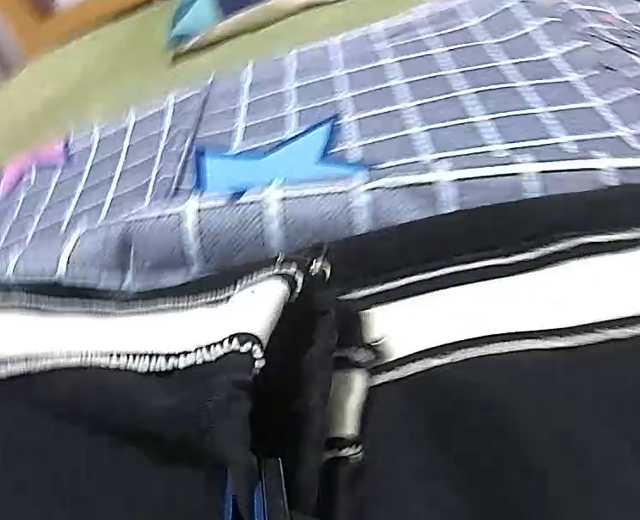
<question>Please report the distance between the lens and pixel (498,448). Report lengths in mm.</question>
<answer>157 millimetres</answer>
<question>Could you estimate how far the black pants located at (79,467) is from the camera in mm?</question>
<answer>179 millimetres</answer>
<question>Where along the depth axis is pixel (355,394), counting from the camera in mm?</question>
<answer>183 millimetres</answer>
<question>hey which is further back, pixel (168,219) or pixel (430,314)</question>
<answer>pixel (168,219)</answer>
<question>Pixel (587,64) — depth in mm?</question>
<answer>344 millimetres</answer>
<question>Estimate the distance between the camera and pixel (577,228). Report lengths in mm.</question>
<answer>202 millimetres</answer>
<question>In three-dimensional space, how far apart are pixel (495,108) and the black pants located at (79,467) in mm?</question>
<answer>315 millimetres</answer>
<question>Estimate how far from the lens pixel (495,108) is. Report lengths in mm.</question>
<answer>330 millimetres</answer>
